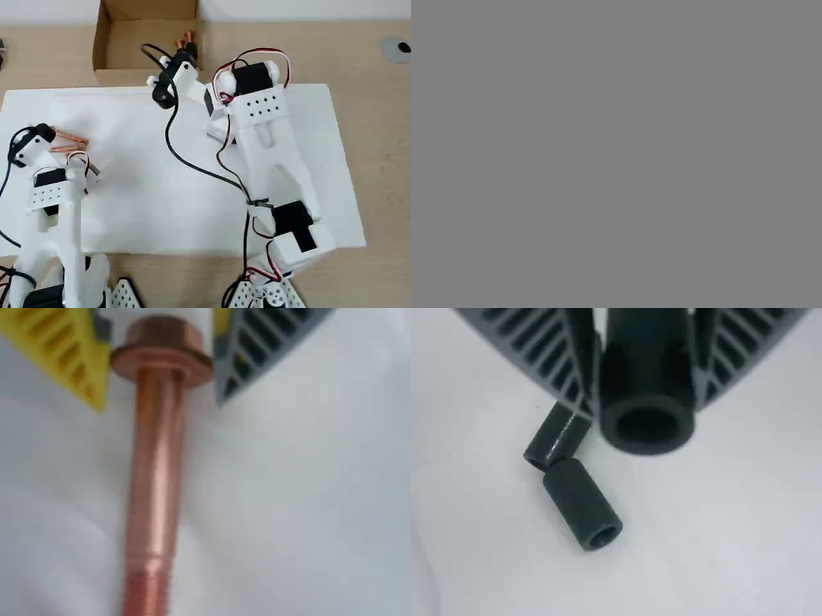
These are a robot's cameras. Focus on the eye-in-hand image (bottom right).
Q1. Can you tell if the point at [544, 447] is more than 12 centimetres away from the camera?
A1. yes

